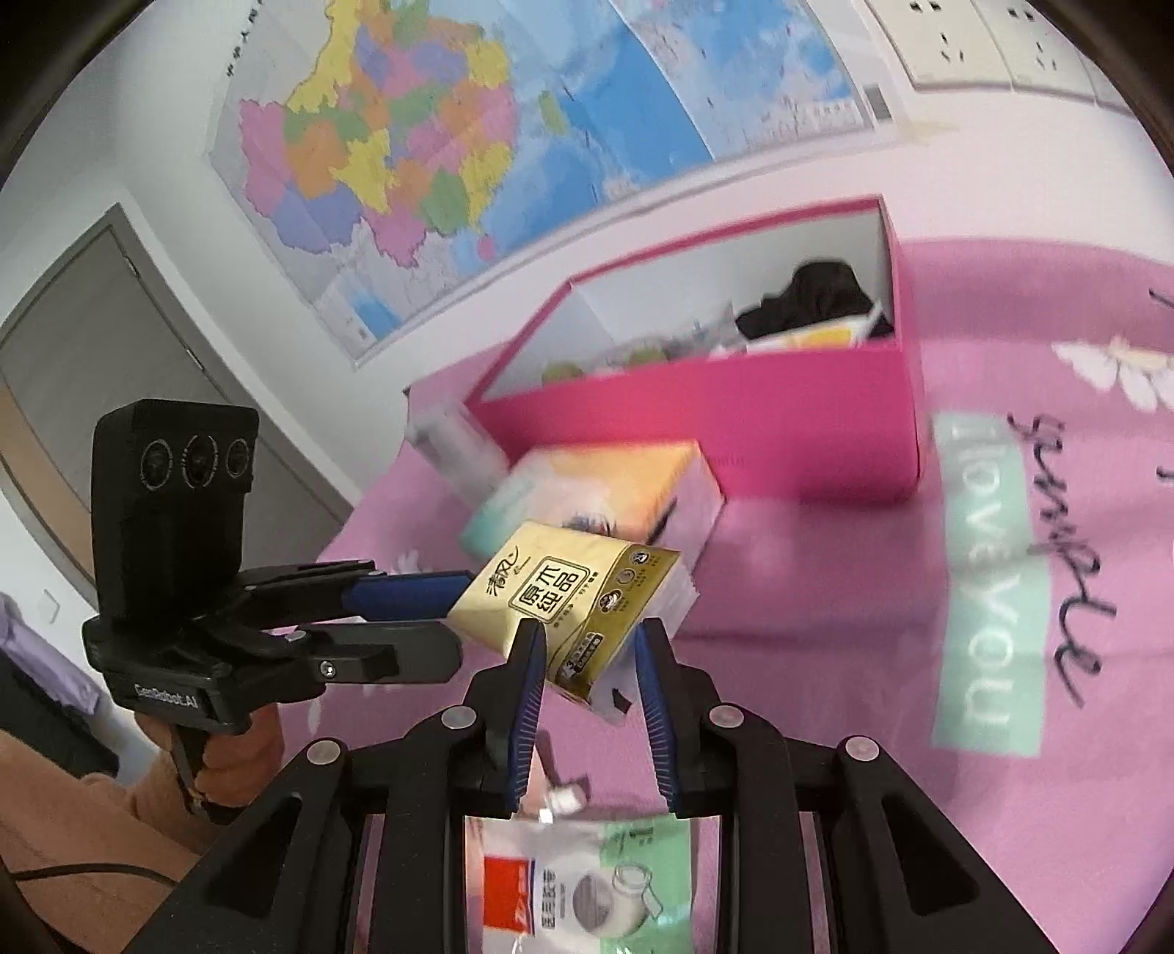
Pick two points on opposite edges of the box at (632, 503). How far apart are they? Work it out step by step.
True span: about 13.3 cm
Edge pixels: (490, 497), (721, 507)
Span in pixels = sqrt((721 - 490)^2 + (507 - 497)^2) = 231 px
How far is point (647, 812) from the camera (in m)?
0.152
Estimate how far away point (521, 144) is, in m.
0.309
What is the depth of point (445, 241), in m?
0.445
